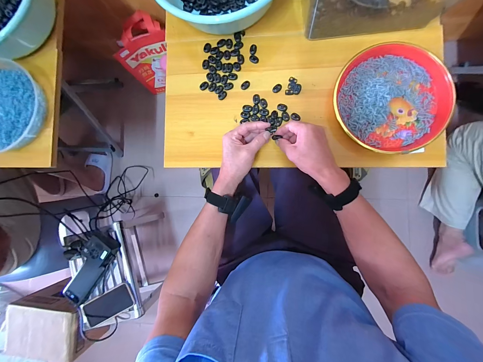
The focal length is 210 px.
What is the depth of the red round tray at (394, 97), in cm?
42.9
